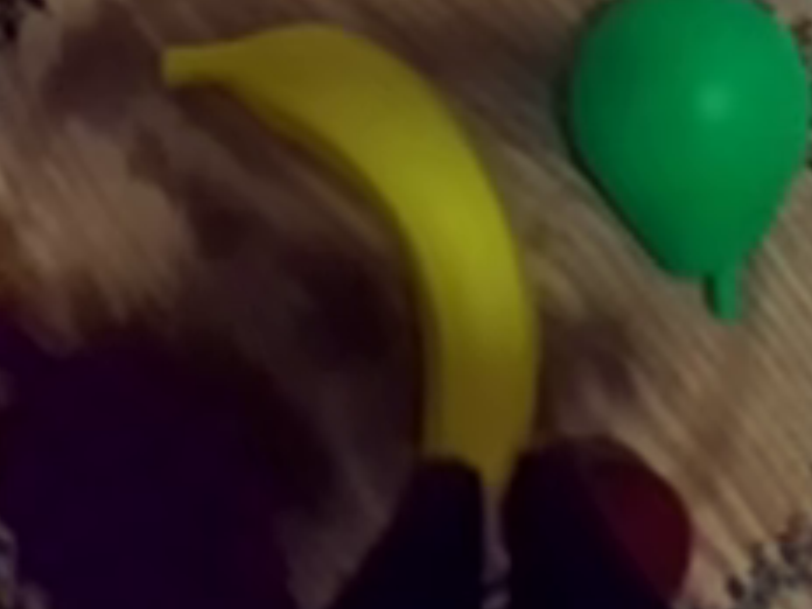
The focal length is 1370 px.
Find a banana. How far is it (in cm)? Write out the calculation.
Position in the image: (320, 78)
Edge pixels: (263, 31), (531, 412)
Span in pixels = sqrt((531 - 263)^2 + (412 - 31)^2) = 466 px
True span ≈ 12.1 cm
Depth = focal length * true span / span in pixels = 1370 * 12.1 / 466 = 35.6 cm
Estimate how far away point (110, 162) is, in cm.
35.4
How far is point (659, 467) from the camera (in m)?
0.376
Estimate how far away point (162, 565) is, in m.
0.304
